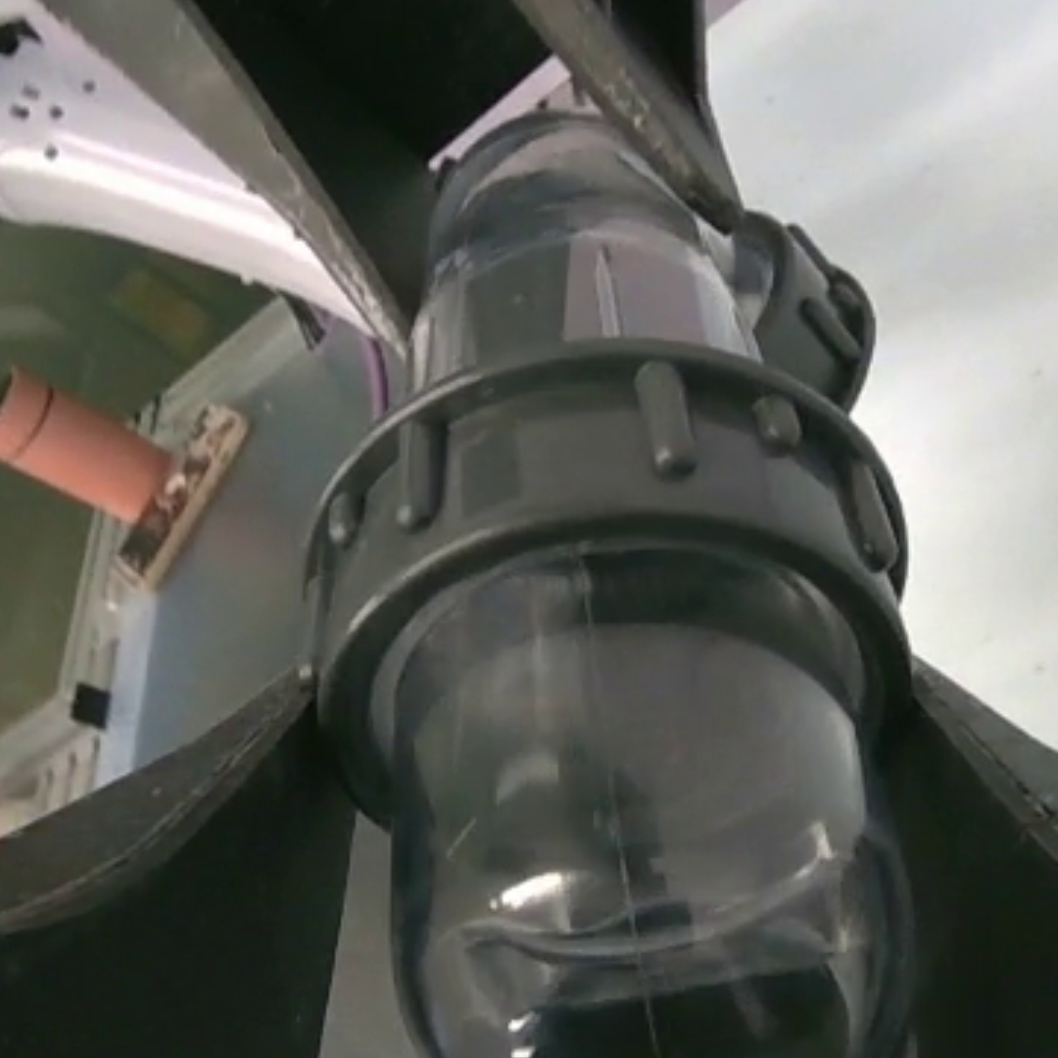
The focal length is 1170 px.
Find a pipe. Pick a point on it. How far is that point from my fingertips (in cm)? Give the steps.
Where the fingertips would meet: pixel (611, 655), depth ≈ 14.9 cm
Pipe: pixel (45, 433), depth ≈ 80.7 cm
Ahead = object depth - fingertip depth = 80.7 - 14.9 = 65.8 cm
Right of the fingertips ≈ -39.8 cm
Down from the fingertips ≈ -7.9 cm
Straight-line distance = √(ahead² + right² + down²) = √(65.8² + (-39.8)² + (-7.9)²) = 77.3 cm
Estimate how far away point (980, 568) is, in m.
0.41
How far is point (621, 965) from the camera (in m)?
0.09
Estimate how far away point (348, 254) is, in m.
0.20
